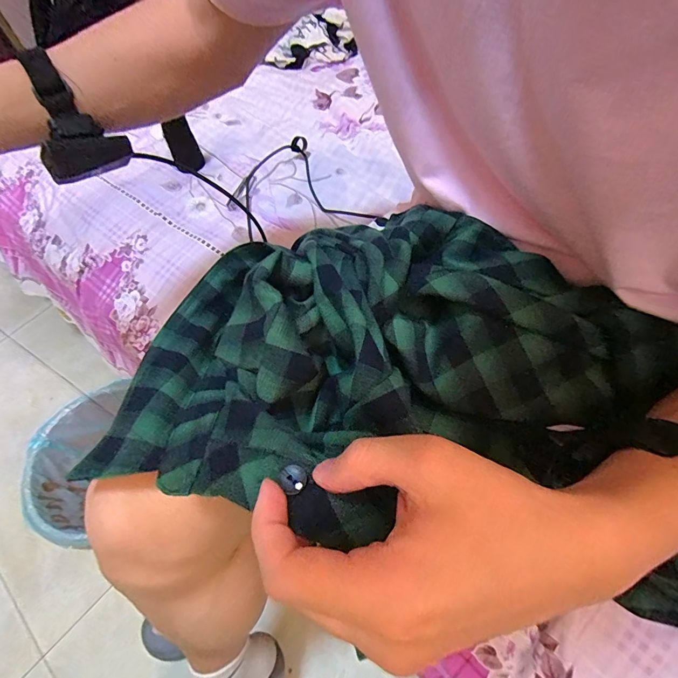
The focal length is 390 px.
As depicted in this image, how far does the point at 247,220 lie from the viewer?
64.4 centimetres

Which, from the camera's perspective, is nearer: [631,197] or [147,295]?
[631,197]

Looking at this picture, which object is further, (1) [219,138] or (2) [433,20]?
(1) [219,138]

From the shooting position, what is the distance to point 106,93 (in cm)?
34.3

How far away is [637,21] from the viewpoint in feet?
0.514

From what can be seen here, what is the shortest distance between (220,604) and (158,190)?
66.3 cm

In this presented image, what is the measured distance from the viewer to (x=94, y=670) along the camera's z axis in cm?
69.8

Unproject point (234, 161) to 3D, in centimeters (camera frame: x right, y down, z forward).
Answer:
(-19.6, -33.3, 72.5)

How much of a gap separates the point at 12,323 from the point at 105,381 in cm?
36.6

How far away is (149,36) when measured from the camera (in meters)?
0.343

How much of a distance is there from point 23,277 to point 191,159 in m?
0.545

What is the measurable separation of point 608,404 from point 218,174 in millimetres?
700

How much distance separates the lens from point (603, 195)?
8.20 inches

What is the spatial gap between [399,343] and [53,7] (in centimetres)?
215.8

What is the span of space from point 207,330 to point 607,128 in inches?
11.61

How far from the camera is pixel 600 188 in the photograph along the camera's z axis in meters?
0.207

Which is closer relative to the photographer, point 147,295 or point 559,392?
point 559,392

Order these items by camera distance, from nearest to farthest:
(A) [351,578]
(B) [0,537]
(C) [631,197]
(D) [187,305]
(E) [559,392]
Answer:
(A) [351,578] < (C) [631,197] < (E) [559,392] < (D) [187,305] < (B) [0,537]

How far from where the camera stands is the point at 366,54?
0.292m

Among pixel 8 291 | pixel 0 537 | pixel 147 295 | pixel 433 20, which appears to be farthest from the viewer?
pixel 8 291

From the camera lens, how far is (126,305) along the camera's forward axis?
60.6 centimetres

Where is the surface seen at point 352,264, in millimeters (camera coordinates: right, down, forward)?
(10, -55, 283)

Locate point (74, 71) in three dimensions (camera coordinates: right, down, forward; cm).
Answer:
(-22.7, -23.0, 33.1)
